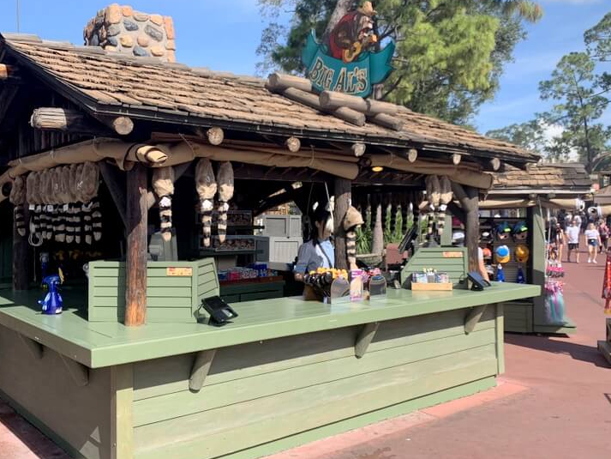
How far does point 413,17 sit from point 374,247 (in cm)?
809

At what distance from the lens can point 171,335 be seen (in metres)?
4.21

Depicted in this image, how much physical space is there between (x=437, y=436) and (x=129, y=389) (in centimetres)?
300

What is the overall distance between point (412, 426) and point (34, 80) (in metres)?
5.24

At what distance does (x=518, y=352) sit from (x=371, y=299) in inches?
155

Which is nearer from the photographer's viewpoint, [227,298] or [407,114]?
[227,298]

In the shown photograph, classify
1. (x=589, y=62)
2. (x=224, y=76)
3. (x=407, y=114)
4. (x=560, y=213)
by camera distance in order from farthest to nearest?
(x=589, y=62), (x=560, y=213), (x=407, y=114), (x=224, y=76)

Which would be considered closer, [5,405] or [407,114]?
[5,405]

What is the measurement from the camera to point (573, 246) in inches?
988

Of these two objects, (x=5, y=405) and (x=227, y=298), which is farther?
(x=227, y=298)

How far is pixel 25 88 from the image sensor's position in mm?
6135

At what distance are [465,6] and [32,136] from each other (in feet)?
46.9

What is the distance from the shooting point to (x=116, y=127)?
13.4 feet

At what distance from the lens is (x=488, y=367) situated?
7155mm

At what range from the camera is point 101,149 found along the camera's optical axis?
15.1 ft

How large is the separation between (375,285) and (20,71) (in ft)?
14.2

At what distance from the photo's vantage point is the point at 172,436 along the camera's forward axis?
4377 millimetres

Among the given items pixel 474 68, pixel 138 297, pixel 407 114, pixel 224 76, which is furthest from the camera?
pixel 474 68

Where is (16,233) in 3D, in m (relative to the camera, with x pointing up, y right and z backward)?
(-0.05, -3.59, -6.96)

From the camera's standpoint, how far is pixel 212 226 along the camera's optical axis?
8.24m

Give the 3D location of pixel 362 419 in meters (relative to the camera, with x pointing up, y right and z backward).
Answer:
(-1.87, 0.56, -5.78)

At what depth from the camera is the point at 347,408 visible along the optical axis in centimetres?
562

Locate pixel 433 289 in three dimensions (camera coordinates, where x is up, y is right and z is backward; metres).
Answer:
(-0.69, 1.48, -6.77)
